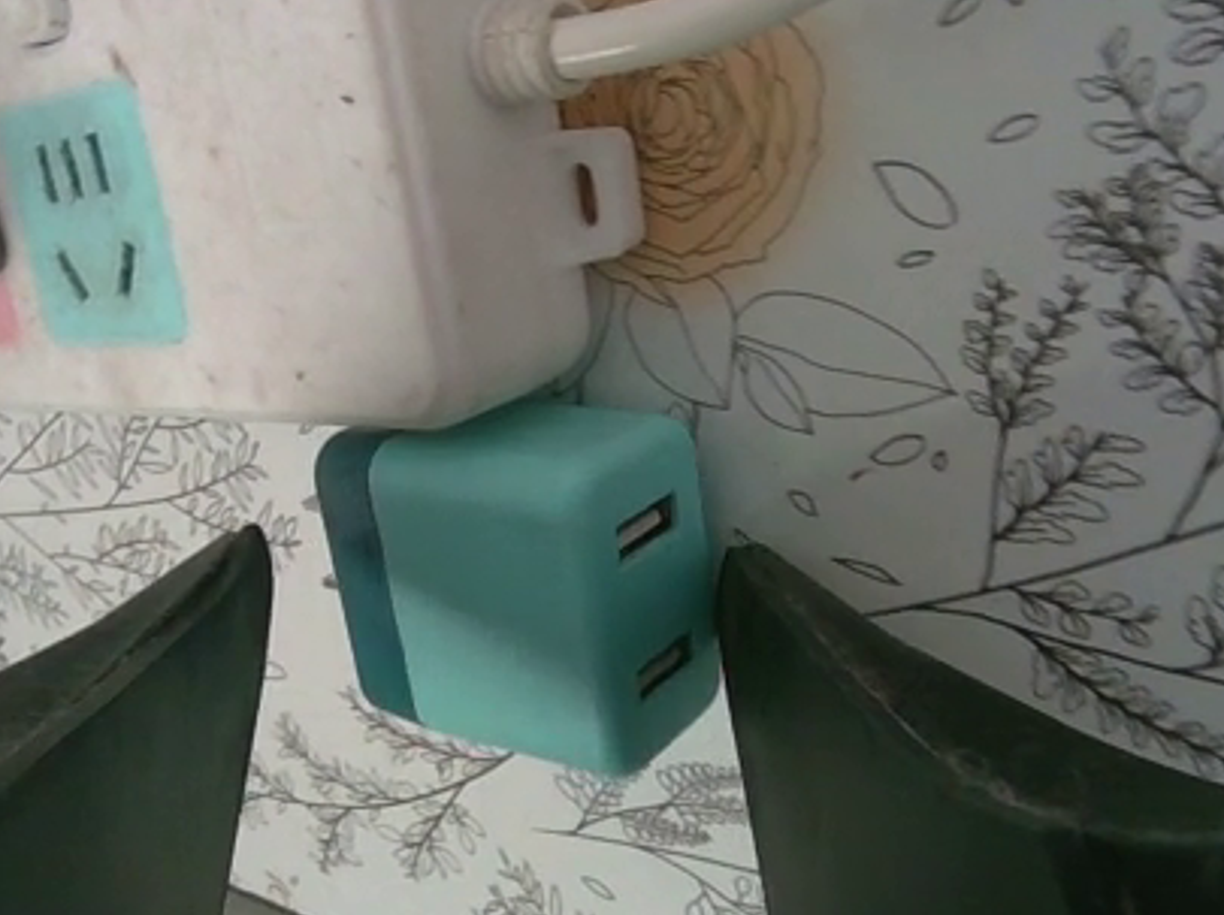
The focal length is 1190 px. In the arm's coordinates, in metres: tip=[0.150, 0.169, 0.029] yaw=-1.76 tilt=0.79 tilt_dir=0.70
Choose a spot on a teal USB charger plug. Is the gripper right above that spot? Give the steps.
Teal USB charger plug: pixel (524, 569)
Where the gripper would land: (493, 567)
Offset right in the image: about 0.010 m
Offset up in the image: about 0.007 m
Image right, in the arm's axes = (cos(yaw), sin(yaw)) = (cos(-1.76), sin(-1.76)) = (-0.188, -0.982)
Image up, in the arm's axes = (-sin(yaw), cos(yaw)) = (0.982, -0.188)
Move = offset right * image right + offset up * image up = 0.010 * (-0.188, -0.982) + 0.007 * (0.982, -0.188) = (0.005, -0.011) m
Goal = tip + move = (0.150, 0.169) + (0.005, -0.011) = (0.155, 0.158) m
Distance to move = sqrt(0.005^2 + (-0.011)^2) = 0.012 m
Lined up (within 0.02 m)? 0.012 < 0.02, so yes
